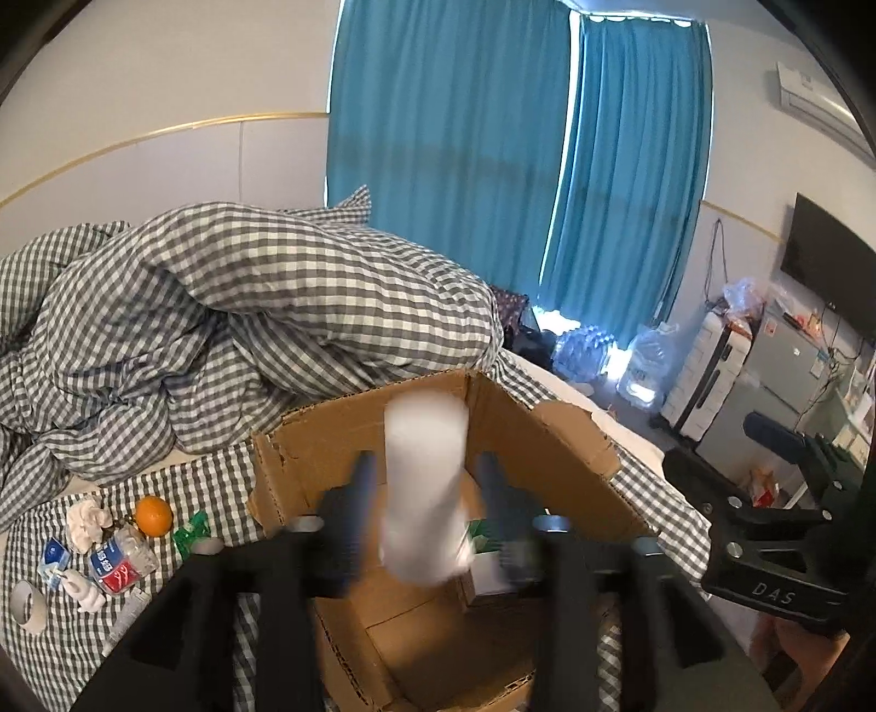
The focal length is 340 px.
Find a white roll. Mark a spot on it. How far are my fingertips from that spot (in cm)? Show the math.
Where the fingertips would meet: at (424, 463), depth ≈ 13.1 cm
White roll: at (424, 487), depth ≈ 11.7 cm
Forward = object depth − fingertip depth = 11.7 − 13.1 = -1.4 cm
Right of the fingertips ≈ 0.0 cm
Down from the fingertips ≈ 0.5 cm
Straight-line distance = √(forward² + right² + down²) = √((-1.4)² + 0.0² + 0.5²) = 1.5 cm
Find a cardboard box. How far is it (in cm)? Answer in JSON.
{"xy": [350, 432], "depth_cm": 34.1}
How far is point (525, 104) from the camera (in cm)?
140.4
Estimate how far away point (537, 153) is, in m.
1.65
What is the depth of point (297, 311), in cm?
32.1
